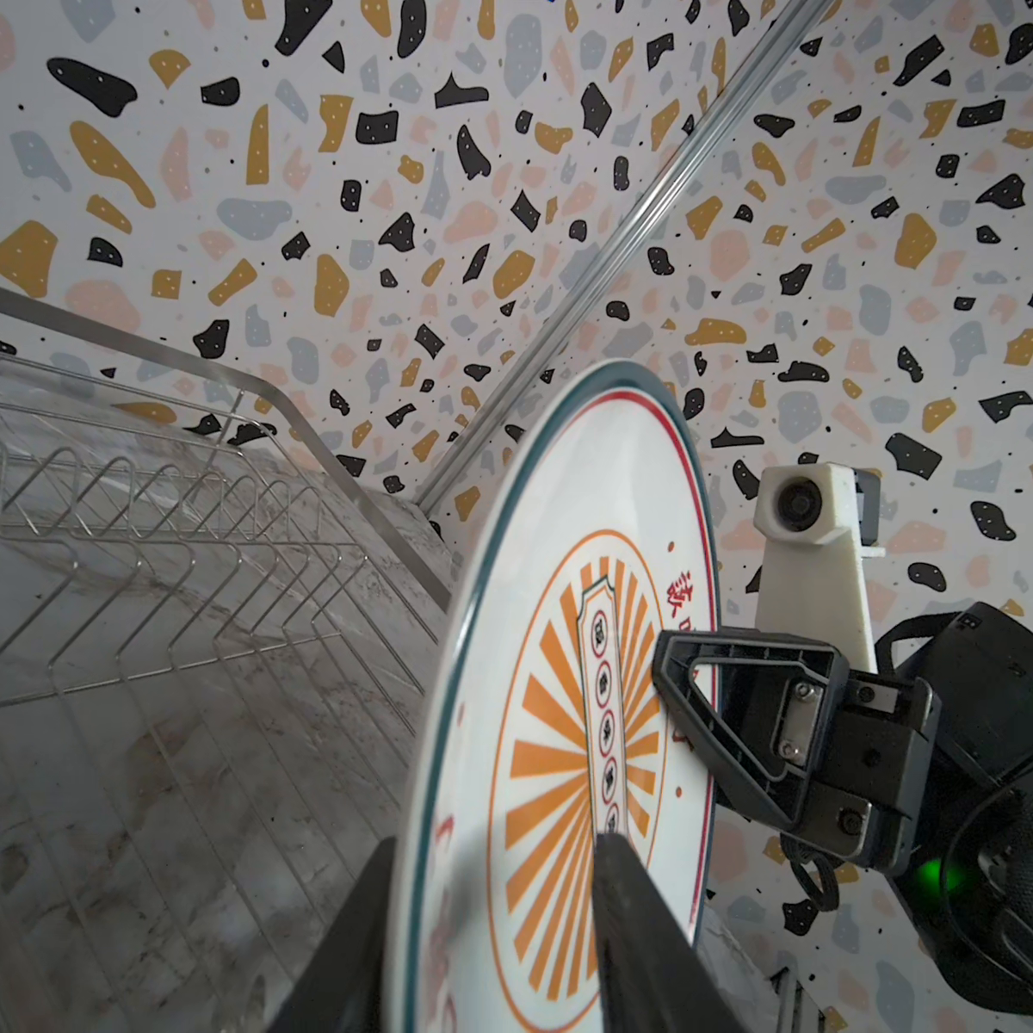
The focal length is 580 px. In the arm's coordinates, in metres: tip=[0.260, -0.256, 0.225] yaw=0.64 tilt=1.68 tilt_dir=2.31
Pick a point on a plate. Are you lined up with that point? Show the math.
Plate: pixel (553, 755)
Going straight down, the gripper lands at: (476, 900)
Offset right in the picture ~ 0.011 m
Offset up in the picture ~ 0.034 m
Picture right, in the arm's axes = (cos(yaw), sin(yaw)) = (cos(0.64), sin(0.64)) = (0.802, 0.597)
Picture up, in the arm's axes = (-sin(yaw), cos(yaw)) = (-0.597, 0.802)
Move = offset right * picture right + offset up * picture up = 0.011 * (0.802, 0.597) + 0.034 * (-0.597, 0.802) = (-0.011, 0.034) m
Goal = tip + move = (0.260, -0.256) + (-0.011, 0.034) = (0.249, -0.222) m
Length of the move = sqrt((-0.011)**2 + 0.034**2) = 0.036 m
Lined up (within 0.02 m)? 0.036 >= 0.02, so no
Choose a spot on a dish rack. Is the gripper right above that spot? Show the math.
Dish rack: pixel (118, 618)
Going straight down, the gripper lands at: (476, 900)
Offset right in the picture ~ -0.133 m
Offset up in the picture ~ 0.257 m
Picture right, in the arm's axes = (cos(yaw), sin(yaw)) = (cos(0.64), sin(0.64)) = (0.802, 0.597)
Picture up, in the arm's axes = (-sin(yaw), cos(yaw)) = (-0.597, 0.802)
Move = offset right * picture right + offset up * picture up = -0.133 * (0.802, 0.597) + 0.257 * (-0.597, 0.802) = (-0.260, 0.127) m
Goal = tip + move = (0.260, -0.256) + (-0.260, 0.127) = (0.000, -0.129) m
Length of the move = sqrt((-0.260)**2 + 0.127**2) = 0.289 m
Lined up (within 0.02 m)? 0.289 >= 0.02, so no
